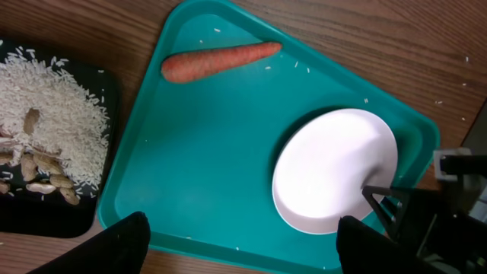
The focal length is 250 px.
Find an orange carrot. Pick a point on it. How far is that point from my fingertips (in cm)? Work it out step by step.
Where the fingertips would meet: pixel (241, 225), depth ≈ 9.5 cm
Orange carrot: pixel (192, 65), depth ≈ 24.1 cm
Forward = object depth − fingertip depth = 24.1 − 9.5 = 14.6 cm
Right of the fingertips ≈ -5.0 cm
Down from the fingertips ≈ -10.4 cm
Straight-line distance = √(forward² + right² + down²) = √(14.6² + (-5.0)² + (-10.4)²) = 18.6 cm
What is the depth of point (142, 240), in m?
0.09
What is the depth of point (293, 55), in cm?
28.4
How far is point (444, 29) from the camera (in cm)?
32.0
